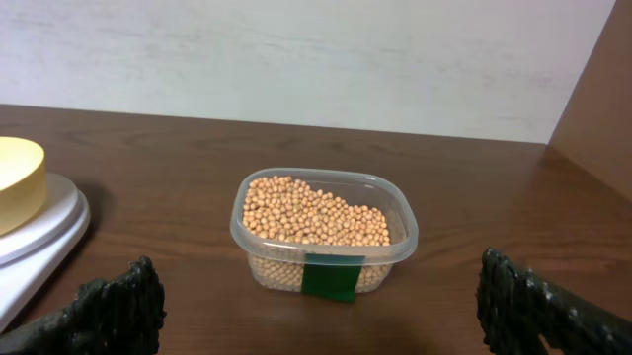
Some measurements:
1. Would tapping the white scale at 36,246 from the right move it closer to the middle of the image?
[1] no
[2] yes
1
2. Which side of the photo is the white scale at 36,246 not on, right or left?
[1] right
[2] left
1
